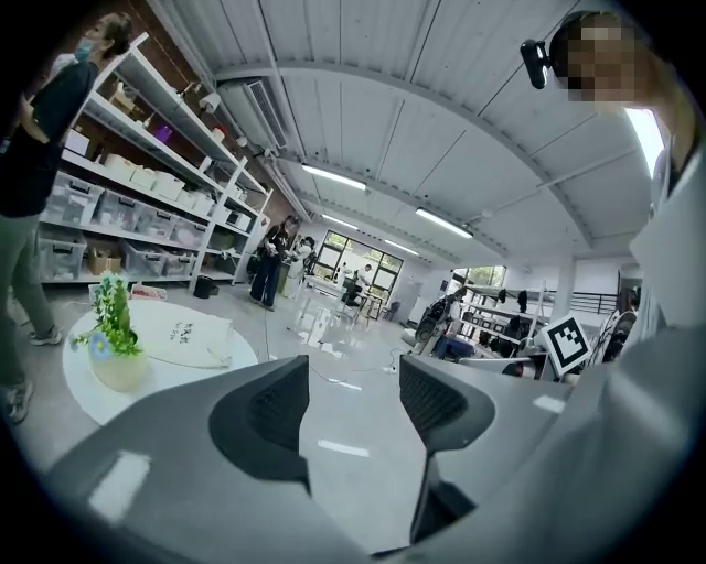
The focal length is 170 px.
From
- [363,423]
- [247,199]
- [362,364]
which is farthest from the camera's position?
[247,199]

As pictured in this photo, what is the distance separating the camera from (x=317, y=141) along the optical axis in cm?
225.4

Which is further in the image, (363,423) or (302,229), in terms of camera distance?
(302,229)

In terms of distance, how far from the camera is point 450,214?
9.366 ft

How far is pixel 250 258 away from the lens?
2986 millimetres

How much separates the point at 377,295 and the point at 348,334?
5.416ft

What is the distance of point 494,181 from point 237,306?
3.881 meters

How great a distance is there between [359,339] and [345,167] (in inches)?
122.87

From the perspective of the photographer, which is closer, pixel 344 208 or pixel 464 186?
pixel 464 186

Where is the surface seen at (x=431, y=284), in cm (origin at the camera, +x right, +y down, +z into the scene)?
(209.8, 18.8, 428.7)

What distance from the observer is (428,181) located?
90.01 inches

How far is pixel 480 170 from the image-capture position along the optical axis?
1605mm

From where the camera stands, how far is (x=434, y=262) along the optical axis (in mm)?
4349

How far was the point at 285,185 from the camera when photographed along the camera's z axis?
11.424 ft

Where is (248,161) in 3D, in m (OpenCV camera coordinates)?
(-1.916, -2.123, 2.375)

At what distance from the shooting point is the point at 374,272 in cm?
427.6

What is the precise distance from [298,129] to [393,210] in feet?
8.436
